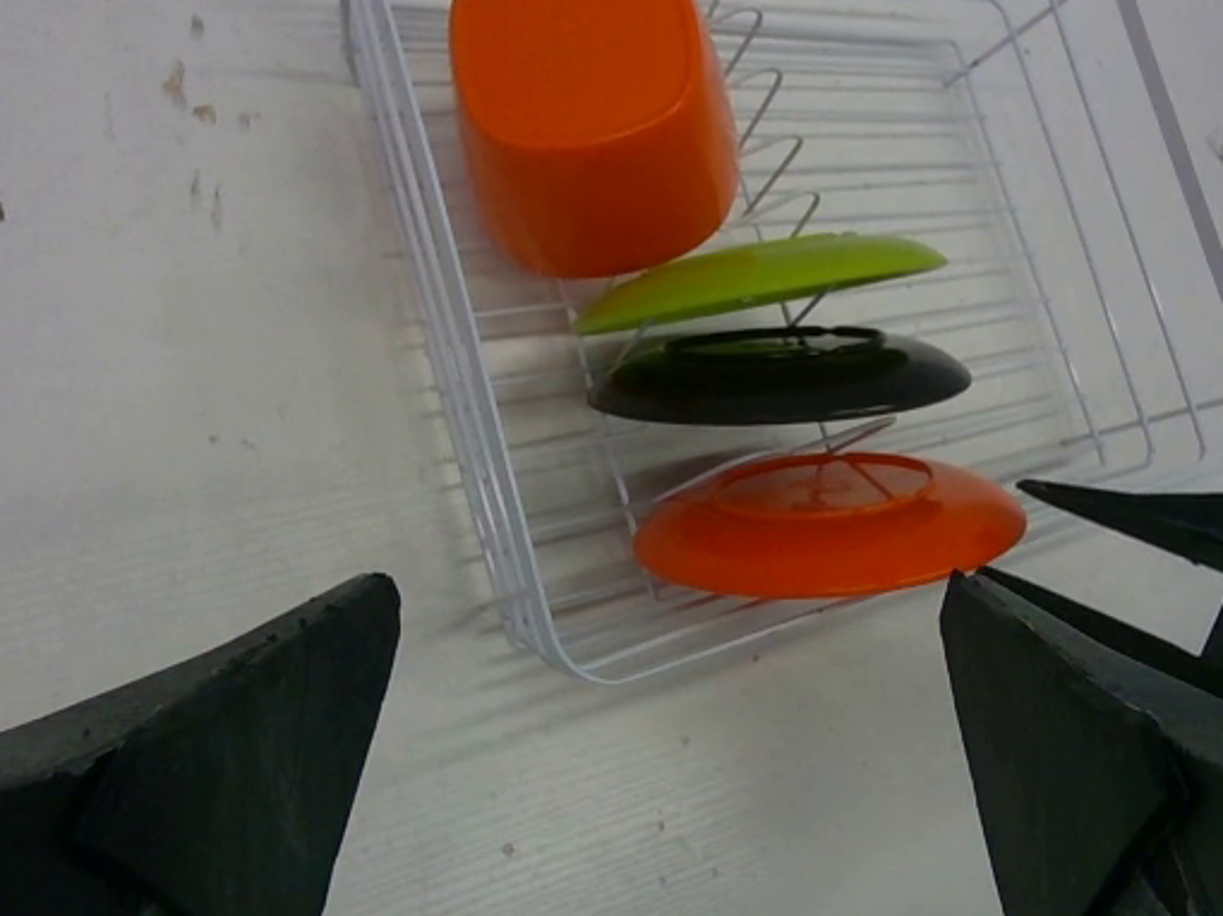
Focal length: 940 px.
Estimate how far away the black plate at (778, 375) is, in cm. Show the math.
True span: about 13.8 cm
Opposite edges: (599, 383), (966, 367)
Apparent span = sqrt((966 - 599)^2 + (383 - 367)^2) = 367 px
Distance = focal length * true span / apparent span = 940 * 13.8 / 367 = 35.3 cm
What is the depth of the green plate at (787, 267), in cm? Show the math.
True span: about 12.3 cm
Opposite edges: (591, 305), (924, 244)
Apparent span = sqrt((924 - 591)^2 + (305 - 244)^2) = 339 px
Distance = focal length * true span / apparent span = 940 * 12.3 / 339 = 34.1 cm
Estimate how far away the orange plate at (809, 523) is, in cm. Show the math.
True span: about 14.1 cm
Opposite edges: (641, 526), (1025, 526)
Apparent span = 1025 - 641 = 384 px
Distance = focal length * true span / apparent span = 940 * 14.1 / 384 = 34.5 cm
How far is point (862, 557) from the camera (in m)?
0.307
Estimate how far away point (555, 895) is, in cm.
36.1
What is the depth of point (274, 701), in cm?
11.1
